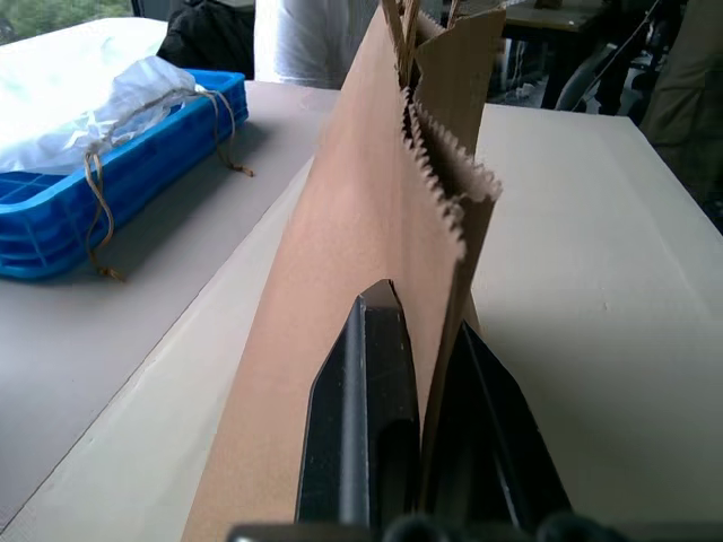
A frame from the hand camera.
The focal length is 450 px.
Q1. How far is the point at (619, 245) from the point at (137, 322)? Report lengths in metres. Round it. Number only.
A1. 0.35

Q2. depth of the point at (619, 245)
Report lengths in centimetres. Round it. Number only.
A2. 35

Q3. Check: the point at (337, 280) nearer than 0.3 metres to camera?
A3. Yes.

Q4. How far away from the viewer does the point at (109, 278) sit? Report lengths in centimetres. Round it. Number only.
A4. 31

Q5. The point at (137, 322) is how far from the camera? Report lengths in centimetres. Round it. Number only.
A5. 28

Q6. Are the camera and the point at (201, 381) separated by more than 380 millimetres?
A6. No.

